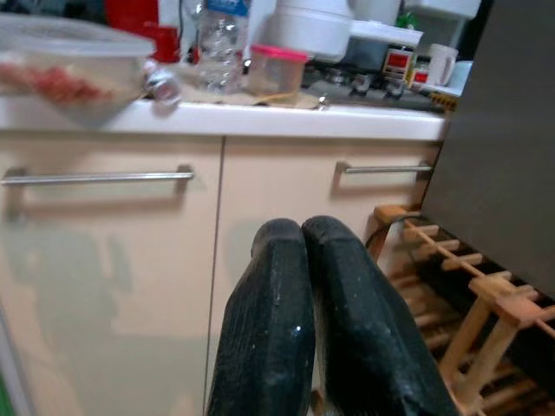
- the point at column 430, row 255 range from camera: 562 millimeters
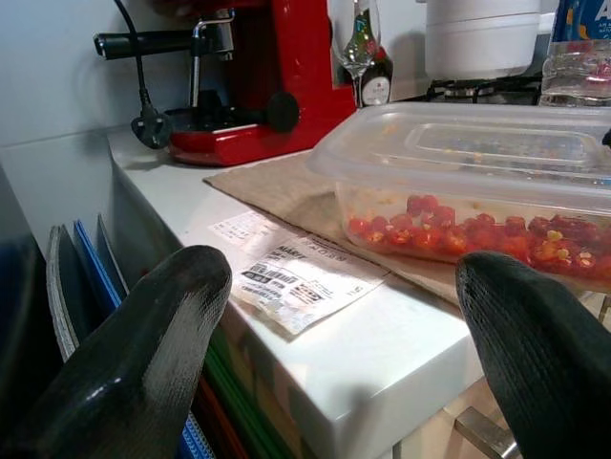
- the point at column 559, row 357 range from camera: 61 millimeters
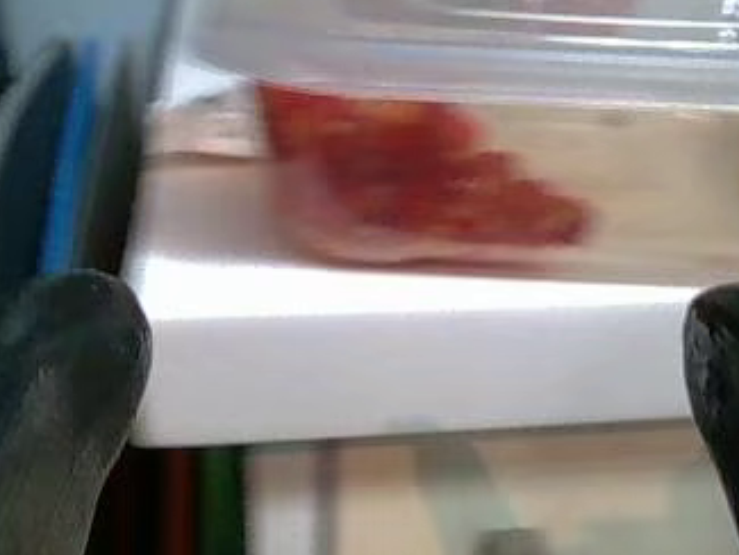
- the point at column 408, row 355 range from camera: 213 millimeters
